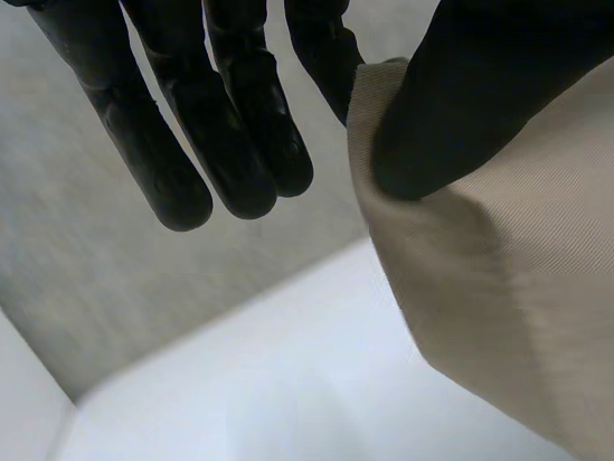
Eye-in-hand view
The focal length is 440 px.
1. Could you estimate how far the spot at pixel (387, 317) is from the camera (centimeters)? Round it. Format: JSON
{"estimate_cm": 49}
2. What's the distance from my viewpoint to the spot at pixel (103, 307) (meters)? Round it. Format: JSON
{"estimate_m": 0.64}
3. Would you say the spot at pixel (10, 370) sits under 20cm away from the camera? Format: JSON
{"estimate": false}
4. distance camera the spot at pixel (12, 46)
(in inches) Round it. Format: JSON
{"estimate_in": 21}
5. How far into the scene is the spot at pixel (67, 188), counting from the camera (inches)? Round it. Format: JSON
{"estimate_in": 23}
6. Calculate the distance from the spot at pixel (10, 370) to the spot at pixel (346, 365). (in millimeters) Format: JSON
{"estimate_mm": 423}
